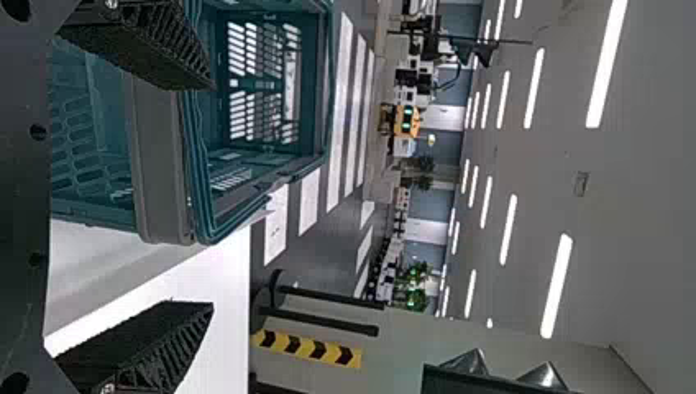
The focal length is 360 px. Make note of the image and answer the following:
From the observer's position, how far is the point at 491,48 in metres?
5.724

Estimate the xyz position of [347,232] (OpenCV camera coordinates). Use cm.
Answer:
(-1.7, 59.0, 570.1)

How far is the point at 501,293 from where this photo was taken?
238.10 inches

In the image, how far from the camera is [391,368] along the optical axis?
236.8 centimetres

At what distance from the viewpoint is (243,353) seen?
0.689m

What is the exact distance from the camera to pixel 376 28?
229.96 inches

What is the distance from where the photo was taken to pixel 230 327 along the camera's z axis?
62.0 centimetres

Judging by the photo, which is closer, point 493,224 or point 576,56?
point 576,56

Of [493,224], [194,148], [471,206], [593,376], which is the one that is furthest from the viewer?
[471,206]

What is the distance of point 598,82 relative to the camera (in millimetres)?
3545

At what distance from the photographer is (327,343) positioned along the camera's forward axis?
2487mm

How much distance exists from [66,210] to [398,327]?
285.9 centimetres

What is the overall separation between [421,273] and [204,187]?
10.977m

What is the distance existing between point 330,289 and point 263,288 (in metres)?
2.609

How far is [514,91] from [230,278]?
25.622ft

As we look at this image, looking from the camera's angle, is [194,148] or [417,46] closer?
[194,148]

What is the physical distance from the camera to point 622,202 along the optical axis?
115.08 inches

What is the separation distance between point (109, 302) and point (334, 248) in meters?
4.580

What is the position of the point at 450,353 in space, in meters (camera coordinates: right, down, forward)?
(0.739, 1.146, 2.559)

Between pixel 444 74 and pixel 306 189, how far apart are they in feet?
34.981

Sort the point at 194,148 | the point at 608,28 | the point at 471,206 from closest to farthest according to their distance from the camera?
the point at 194,148 → the point at 608,28 → the point at 471,206

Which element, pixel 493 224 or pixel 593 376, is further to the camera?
pixel 493 224

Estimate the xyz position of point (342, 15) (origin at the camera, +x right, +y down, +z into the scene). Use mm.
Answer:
(-64, -1928, 3796)
